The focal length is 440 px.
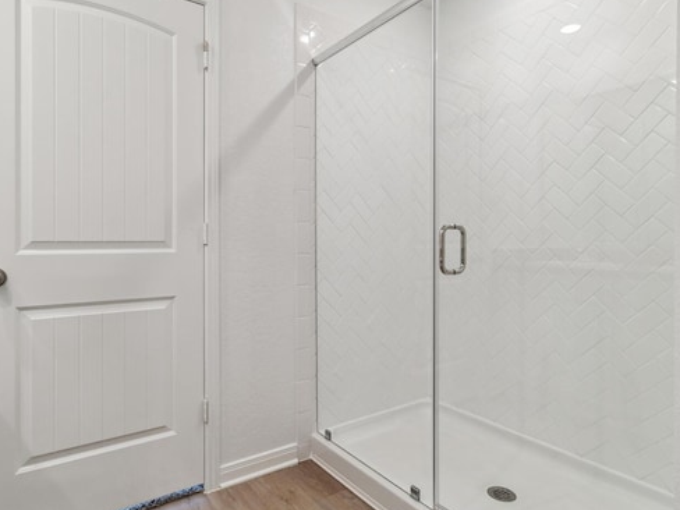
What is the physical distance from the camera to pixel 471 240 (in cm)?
214

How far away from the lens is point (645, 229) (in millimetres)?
1744

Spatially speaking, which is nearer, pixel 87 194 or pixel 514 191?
pixel 87 194

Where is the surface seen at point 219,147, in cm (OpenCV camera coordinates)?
(-51, -45, 184)

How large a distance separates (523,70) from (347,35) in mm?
846

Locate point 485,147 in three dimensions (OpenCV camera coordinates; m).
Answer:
(0.69, -0.52, 2.13)

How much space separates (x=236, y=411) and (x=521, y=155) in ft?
5.72

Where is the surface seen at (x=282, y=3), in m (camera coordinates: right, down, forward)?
(-0.27, -1.16, 2.03)

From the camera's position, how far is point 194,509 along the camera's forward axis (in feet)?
5.55

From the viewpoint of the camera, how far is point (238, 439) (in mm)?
1913

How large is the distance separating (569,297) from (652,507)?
0.83 meters

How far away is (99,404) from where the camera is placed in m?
1.59

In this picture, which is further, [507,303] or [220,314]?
[507,303]

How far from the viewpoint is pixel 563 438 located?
2.01 metres

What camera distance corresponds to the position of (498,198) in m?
2.15

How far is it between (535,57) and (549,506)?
188cm

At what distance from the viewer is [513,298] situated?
218 centimetres

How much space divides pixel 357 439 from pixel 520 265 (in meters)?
1.13

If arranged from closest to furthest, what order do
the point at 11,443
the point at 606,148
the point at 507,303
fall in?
the point at 11,443 < the point at 606,148 < the point at 507,303

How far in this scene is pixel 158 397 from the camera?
1717mm

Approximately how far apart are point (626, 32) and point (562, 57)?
0.24 meters

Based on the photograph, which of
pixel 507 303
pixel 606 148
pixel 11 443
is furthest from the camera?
pixel 507 303

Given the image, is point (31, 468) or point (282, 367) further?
point (282, 367)
